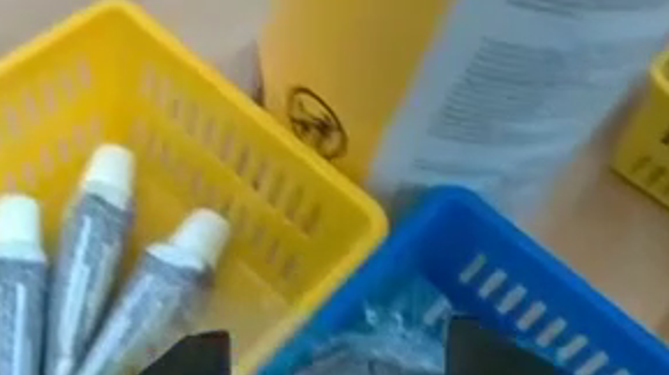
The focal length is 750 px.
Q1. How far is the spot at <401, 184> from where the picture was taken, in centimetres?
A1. 21.4 cm

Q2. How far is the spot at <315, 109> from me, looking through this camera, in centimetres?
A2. 21.1 cm

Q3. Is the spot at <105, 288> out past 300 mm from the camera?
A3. No

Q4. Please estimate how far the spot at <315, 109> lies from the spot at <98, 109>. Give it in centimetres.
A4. 7.8 cm

